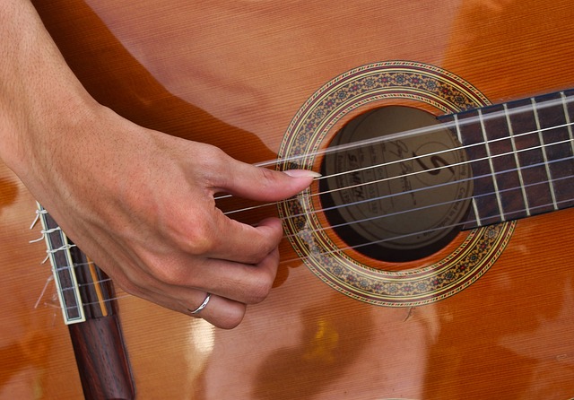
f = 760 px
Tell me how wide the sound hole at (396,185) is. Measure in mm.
About 86 mm.
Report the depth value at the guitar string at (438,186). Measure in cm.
About 41.0 cm.
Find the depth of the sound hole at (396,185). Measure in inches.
About 16.6 in.
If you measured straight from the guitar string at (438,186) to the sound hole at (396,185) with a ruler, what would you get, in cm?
About 2.4 cm.
